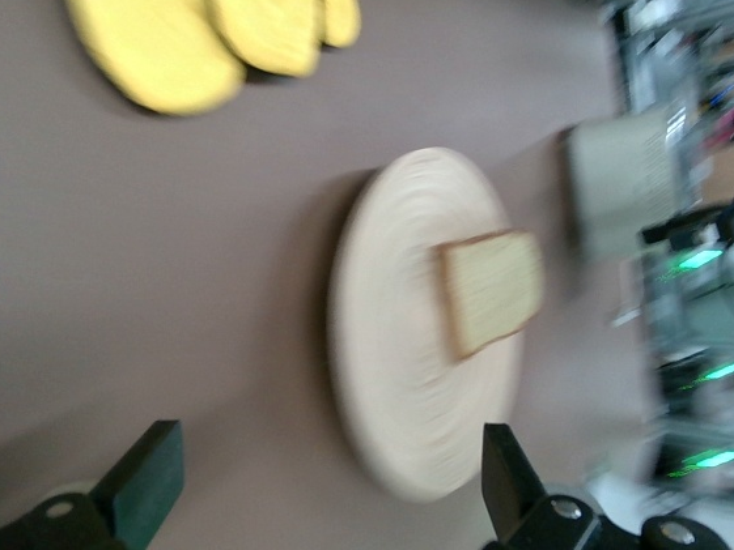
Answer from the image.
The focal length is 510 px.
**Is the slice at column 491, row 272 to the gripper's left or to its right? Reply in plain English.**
Compared with the jaws, the slice at column 491, row 272 is off to the right.

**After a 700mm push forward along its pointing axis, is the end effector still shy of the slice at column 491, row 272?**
Nope

